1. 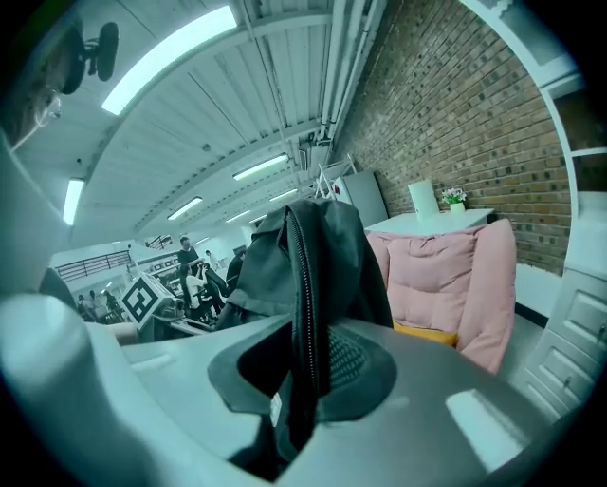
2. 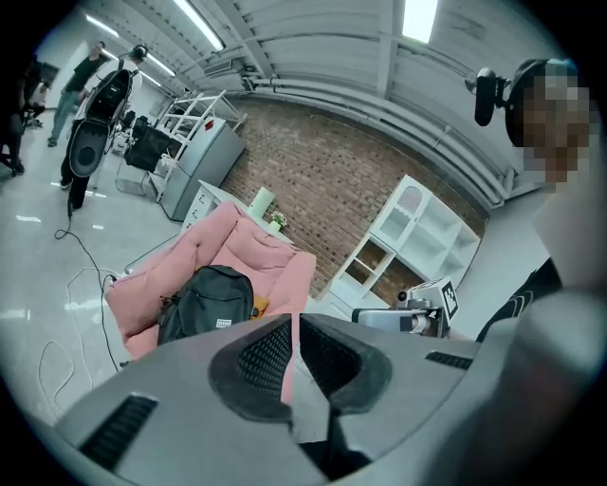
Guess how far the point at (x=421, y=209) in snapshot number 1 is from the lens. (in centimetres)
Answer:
101cm
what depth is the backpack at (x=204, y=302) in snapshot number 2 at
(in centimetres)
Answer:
42cm
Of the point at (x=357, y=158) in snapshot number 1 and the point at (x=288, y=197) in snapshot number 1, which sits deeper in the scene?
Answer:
The point at (x=288, y=197) in snapshot number 1
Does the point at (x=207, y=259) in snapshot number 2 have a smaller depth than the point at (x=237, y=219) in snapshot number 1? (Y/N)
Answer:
Y
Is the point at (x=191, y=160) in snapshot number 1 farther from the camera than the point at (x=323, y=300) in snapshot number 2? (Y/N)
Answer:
Y
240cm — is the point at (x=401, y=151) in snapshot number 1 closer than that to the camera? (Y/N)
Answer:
Y
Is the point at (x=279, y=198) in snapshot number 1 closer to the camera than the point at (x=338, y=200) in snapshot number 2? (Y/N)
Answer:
N
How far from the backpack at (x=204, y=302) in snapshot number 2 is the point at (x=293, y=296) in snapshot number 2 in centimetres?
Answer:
38cm
